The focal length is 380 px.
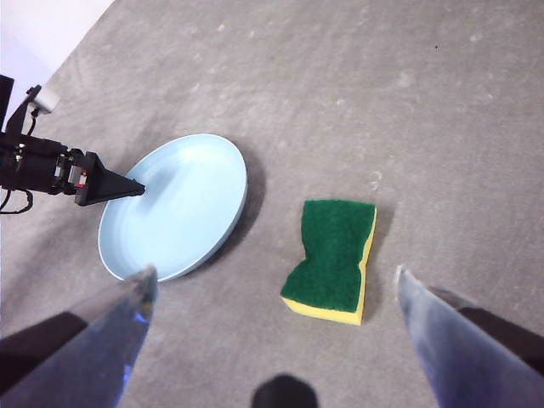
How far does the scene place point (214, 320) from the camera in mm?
376

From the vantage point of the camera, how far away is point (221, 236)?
1.297ft

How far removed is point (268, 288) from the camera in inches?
14.60

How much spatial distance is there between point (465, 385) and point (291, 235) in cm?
31.2

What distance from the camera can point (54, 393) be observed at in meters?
0.07

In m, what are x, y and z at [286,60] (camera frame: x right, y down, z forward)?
(0.010, -0.202, 0.547)

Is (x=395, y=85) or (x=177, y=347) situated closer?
(x=177, y=347)

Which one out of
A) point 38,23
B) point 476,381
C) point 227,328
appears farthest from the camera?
point 38,23

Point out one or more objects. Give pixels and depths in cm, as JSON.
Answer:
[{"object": "sponge", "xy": [331, 257], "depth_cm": 32.2}]

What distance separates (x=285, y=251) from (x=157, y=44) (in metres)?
0.54

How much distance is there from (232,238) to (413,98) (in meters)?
0.25

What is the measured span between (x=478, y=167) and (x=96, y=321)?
0.35 m

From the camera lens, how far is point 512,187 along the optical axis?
0.33m

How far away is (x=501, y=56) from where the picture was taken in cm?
40.3

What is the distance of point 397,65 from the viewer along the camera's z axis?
45.6cm

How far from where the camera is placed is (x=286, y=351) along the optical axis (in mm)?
332

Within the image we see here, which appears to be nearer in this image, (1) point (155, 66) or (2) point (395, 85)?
(2) point (395, 85)

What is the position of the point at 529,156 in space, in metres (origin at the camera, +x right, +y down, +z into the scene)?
(0.219, -0.040, 0.337)
